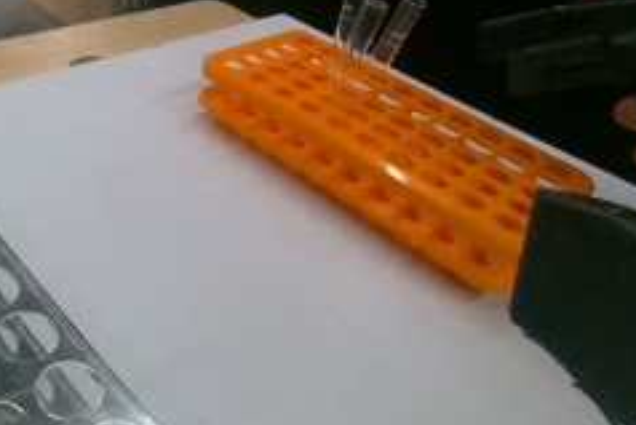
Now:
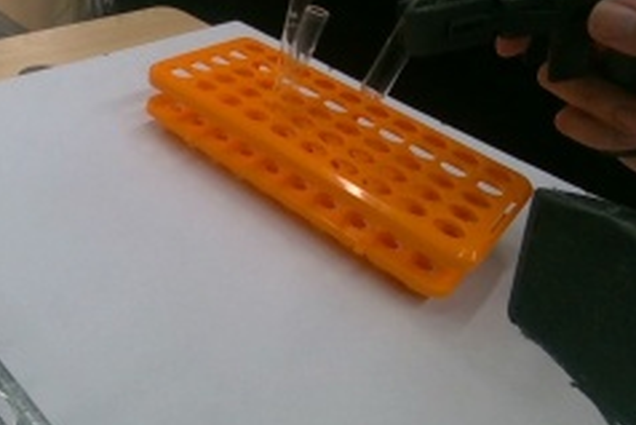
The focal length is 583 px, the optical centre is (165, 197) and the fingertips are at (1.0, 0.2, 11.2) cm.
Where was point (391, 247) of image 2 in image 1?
[447, 241]
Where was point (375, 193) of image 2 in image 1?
[431, 186]
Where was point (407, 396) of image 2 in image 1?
[463, 390]
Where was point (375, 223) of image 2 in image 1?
[430, 216]
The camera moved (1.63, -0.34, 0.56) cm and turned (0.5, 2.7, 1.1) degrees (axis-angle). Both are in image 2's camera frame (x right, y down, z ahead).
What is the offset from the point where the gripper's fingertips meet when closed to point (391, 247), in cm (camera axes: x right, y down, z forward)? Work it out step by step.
Match in image 1: (447, 241)
Lens distortion: small
Without the rotation = (447, 241) rotated by (-0.5, -2.7, -1.1) degrees = (415, 240)
Disparity in x = 415 - 391 = 24 px
Pixels from centre = 415 - 165 = 250 px
Depth = (focal length * move right - pixels from centre * move ahead) / disparity = (583 * 1.63 - 250 * 0.56) / 24 = (950.29 - 140) / 24 = 810.29 / 24 = 33.8 cm
Right of the camera = (x - centre x) * depth / focal length = (391 - 165) * 33.8 / 583 = 13.1 cm
Down from the camera = (y - centre y) * depth / focal length = (247 - 197) * 33.8 / 583 = 2.9 cm
From the fingertips = (right, down, depth) - fingertips = (13.1, 2.9, 33.8) - (1.0, 0.2, 11.2) = (12.1, 2.7, 22.6) cm
Would closing now pinch that exact spot? no
